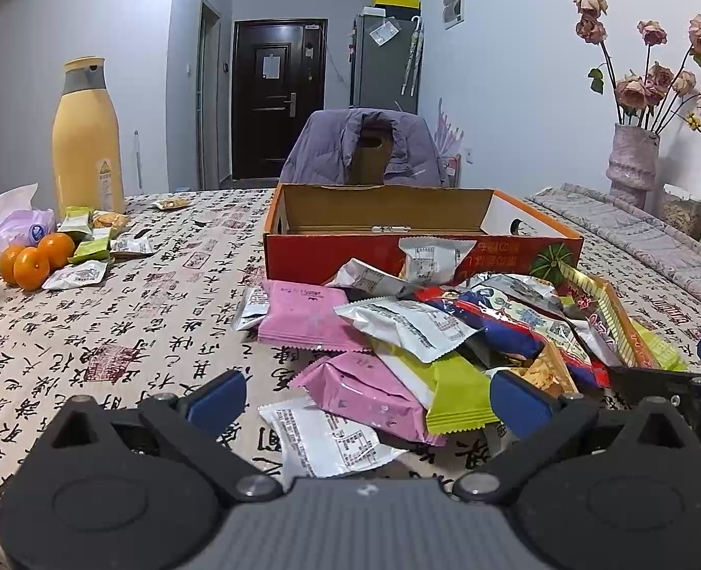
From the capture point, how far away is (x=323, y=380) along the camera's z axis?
0.21m

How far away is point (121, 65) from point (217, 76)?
1.66m

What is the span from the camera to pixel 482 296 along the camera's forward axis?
26.6 centimetres

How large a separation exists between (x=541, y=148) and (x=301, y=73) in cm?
391.7

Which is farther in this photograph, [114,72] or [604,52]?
[114,72]

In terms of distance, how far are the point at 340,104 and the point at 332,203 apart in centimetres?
456.6

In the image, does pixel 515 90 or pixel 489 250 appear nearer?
pixel 489 250

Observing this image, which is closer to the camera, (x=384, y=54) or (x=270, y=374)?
(x=270, y=374)

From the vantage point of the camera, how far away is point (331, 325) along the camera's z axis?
0.26 metres

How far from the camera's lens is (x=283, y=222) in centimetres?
48.5

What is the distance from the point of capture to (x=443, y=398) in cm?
18.0

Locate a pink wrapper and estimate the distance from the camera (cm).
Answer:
[366, 389], 20.5 cm

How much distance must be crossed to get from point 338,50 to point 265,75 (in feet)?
3.17

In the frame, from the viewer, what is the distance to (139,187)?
2577 mm

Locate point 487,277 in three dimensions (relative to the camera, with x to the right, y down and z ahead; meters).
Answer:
(0.113, -0.006, 0.304)

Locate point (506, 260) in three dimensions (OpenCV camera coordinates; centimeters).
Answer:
(15.2, -2.4, 35.3)

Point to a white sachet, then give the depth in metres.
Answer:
(320,438), 0.199 metres

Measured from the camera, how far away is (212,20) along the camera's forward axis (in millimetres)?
3227

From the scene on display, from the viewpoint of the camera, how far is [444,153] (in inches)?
95.74
